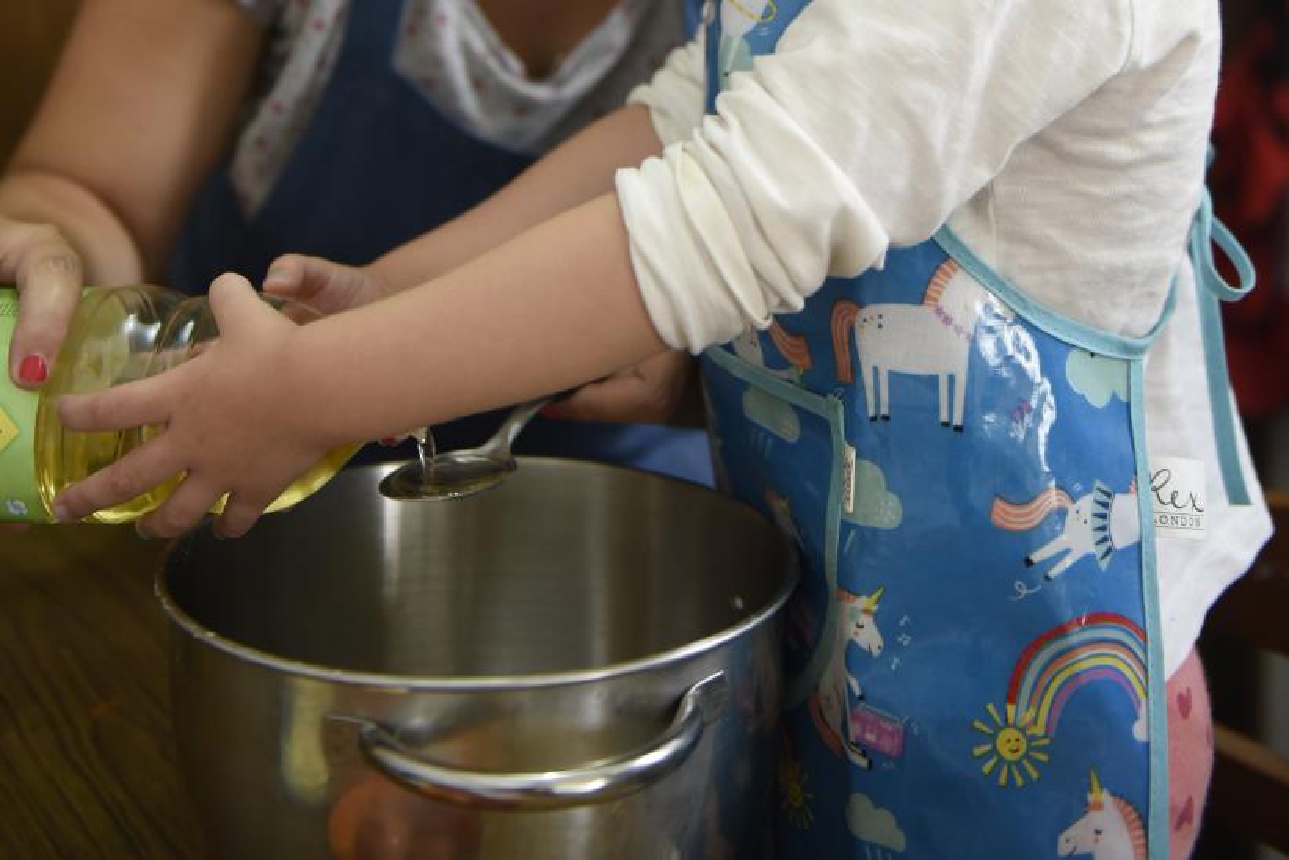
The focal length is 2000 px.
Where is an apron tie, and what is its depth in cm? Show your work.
Location: (1212, 333)
Edge pixels: (1206, 189), (1231, 502)
Size in pixels = √((1231 − 1206)² + (502 − 189)²) = 314 px
True size ≈ 13.9 cm
Depth = focal length × true size / size in pixels = 2000 × 13.9 / 314 = 88.5 cm
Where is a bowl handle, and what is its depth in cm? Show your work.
Location: (552, 782)
Edge pixels: (386, 776), (718, 716)
Size in pixels = √((718 − 386)² + (776 − 716)²) = 337 px
True size ≈ 11.1 cm
Depth = focal length × true size / size in pixels = 2000 × 11.1 / 337 = 65.9 cm
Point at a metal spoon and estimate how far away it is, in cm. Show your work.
Location: (463, 465)
Edge pixels: (388, 498), (552, 399)
Size in pixels = √((552 − 388)² + (498 − 399)²) = 192 px
True size ≈ 7.8 cm
Depth = focal length × true size / size in pixels = 2000 × 7.8 / 192 = 81.2 cm
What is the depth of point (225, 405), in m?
0.713
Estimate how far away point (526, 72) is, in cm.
115.1
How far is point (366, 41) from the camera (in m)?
1.112
